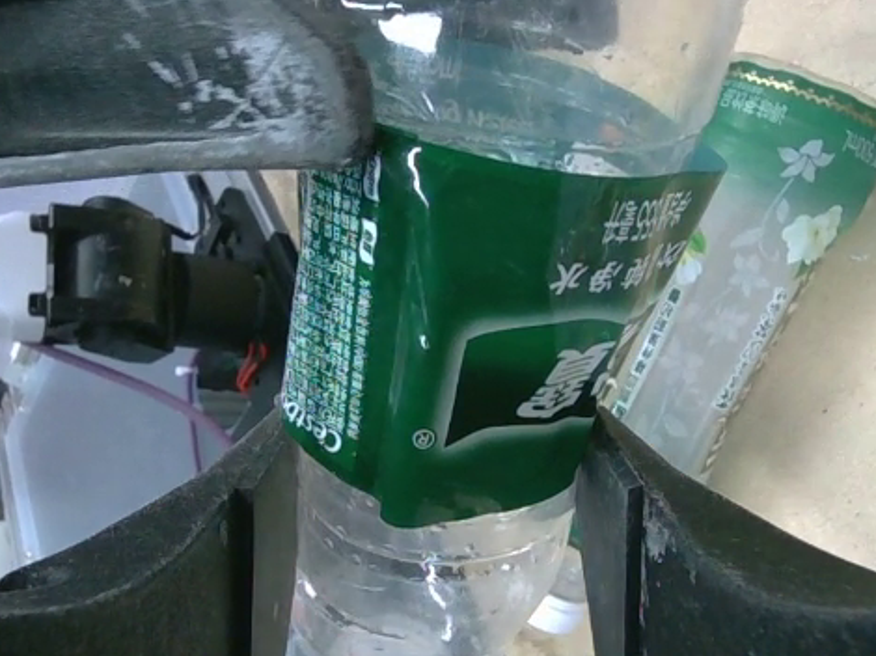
Operator: Tell me if the dark green label at pixel (481, 273) is wider than 0.03 metres. (Y/N)
Robot: Y.
